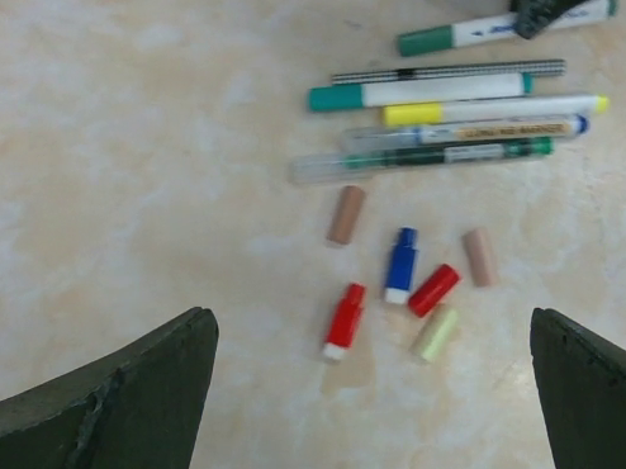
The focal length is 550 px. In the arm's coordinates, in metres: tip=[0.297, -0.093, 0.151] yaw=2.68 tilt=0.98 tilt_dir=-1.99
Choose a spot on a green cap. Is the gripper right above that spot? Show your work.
Green cap: pixel (423, 41)
Spot straight below the gripper: (386, 322)
Offset right in the image ~ 0.021 m
Offset up in the image ~ 0.156 m
Image right, in the arm's axes = (cos(yaw), sin(yaw)) = (cos(2.68), sin(2.68)) = (-0.895, 0.445)
Image up, in the arm's axes = (-sin(yaw), cos(yaw)) = (-0.445, -0.895)
Move = offset right * image right + offset up * image up = 0.021 * (-0.895, 0.445) + 0.156 * (-0.445, -0.895) = (-0.088, -0.130) m
New position = tip + move = (0.297, -0.093) + (-0.088, -0.130) = (0.209, -0.223) m
Distance to move = sqrt((-0.088)**2 + (-0.130)**2) = 0.157 m
Lined up (within 0.02 m)? 0.157 >= 0.02, so no
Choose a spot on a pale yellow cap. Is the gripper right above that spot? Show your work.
Pale yellow cap: pixel (404, 113)
Spot straight below the gripper: (386, 322)
Offset right in the image ~ 0.010 m
Offset up in the image ~ 0.112 m
Image right, in the arm's axes = (cos(yaw), sin(yaw)) = (cos(2.68), sin(2.68)) = (-0.895, 0.445)
Image up, in the arm's axes = (-sin(yaw), cos(yaw)) = (-0.445, -0.895)
Move = offset right * image right + offset up * image up = 0.010 * (-0.895, 0.445) + 0.112 * (-0.445, -0.895) = (-0.059, -0.096) m
New position = tip + move = (0.297, -0.093) + (-0.059, -0.096) = (0.238, -0.189) m
Distance to move = sqrt((-0.059)**2 + (-0.096)**2) = 0.113 m
Lined up (within 0.02 m)? 0.113 >= 0.02, so no
